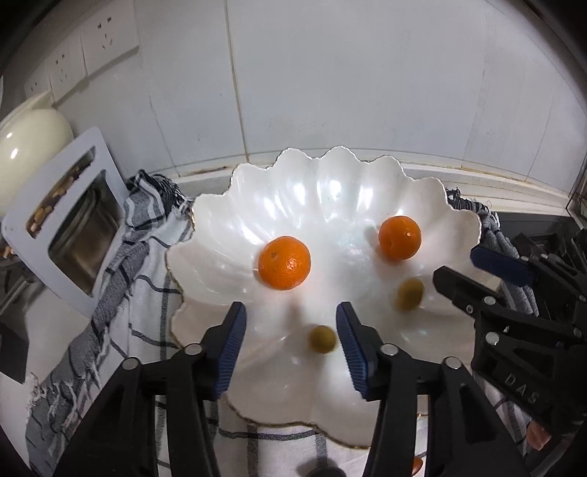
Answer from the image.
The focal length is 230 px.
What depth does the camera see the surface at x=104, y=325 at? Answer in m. The surface at x=104, y=325 is at a depth of 0.169 m.
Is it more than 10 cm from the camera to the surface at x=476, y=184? Yes.
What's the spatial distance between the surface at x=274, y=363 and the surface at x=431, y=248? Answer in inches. The vector from the surface at x=274, y=363 to the surface at x=431, y=248 has a length of 7.6 in.
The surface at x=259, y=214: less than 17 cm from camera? No.
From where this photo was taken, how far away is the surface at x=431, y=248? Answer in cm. From the viewpoint of this photo, the surface at x=431, y=248 is 21.1 cm away.
